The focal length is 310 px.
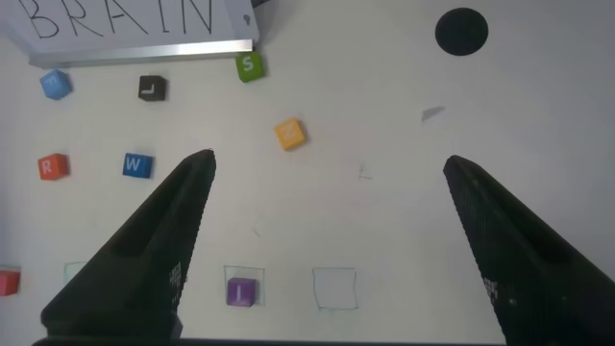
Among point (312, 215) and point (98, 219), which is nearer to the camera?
point (312, 215)

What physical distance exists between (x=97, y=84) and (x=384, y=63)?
1.290ft

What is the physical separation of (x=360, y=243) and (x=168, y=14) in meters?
0.356

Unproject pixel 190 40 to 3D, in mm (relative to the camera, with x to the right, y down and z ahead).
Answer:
(-146, -174, 397)

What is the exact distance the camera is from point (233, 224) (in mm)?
389

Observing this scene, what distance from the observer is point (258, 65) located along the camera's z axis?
38.4cm

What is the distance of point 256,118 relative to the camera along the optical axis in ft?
1.298

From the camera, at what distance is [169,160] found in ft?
1.343

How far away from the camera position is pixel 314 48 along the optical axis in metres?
0.391

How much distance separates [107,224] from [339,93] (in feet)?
1.153

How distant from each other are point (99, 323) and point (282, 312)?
0.334 meters

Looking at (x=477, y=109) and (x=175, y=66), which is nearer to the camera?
(x=477, y=109)

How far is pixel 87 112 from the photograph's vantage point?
434mm

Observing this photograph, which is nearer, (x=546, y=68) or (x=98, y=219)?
(x=546, y=68)

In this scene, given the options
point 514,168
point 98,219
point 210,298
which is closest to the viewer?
point 514,168

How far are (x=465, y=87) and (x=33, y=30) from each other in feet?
1.808

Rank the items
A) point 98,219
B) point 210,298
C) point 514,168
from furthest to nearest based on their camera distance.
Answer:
point 98,219 → point 210,298 → point 514,168

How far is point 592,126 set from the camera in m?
0.337

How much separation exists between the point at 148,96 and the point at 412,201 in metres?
0.357

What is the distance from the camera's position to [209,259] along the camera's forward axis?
0.390 metres

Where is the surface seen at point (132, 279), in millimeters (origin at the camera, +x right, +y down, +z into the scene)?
(-40, 24, 72)

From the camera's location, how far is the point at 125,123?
1.390ft

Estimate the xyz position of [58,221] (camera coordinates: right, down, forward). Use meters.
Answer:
(-0.342, 0.062, 0.428)
